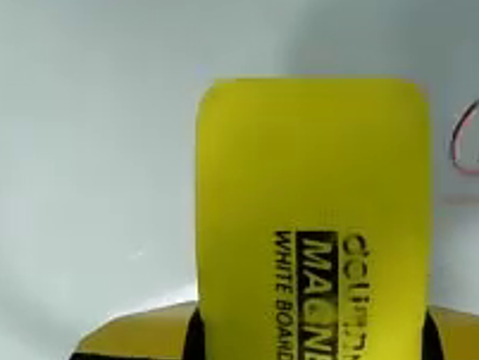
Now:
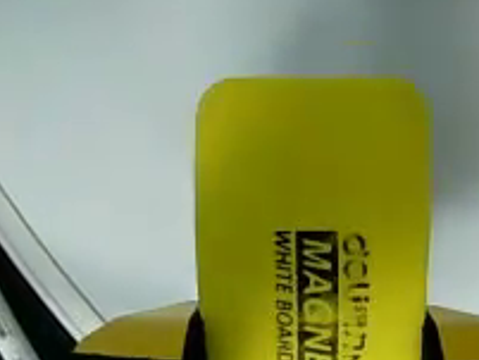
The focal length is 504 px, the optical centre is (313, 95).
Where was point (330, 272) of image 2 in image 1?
moved
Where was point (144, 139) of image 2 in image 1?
out of view
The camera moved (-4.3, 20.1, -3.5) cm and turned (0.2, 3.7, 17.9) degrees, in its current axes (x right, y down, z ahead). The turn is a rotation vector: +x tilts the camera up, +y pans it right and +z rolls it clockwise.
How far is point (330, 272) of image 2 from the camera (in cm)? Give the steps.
Match in image 1: it moved, so can't triangulate
Depth ≈ 9.2 cm
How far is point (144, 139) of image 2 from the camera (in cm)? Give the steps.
Match in image 1: out of view, so can't triangulate
Depth ≈ 18.2 cm
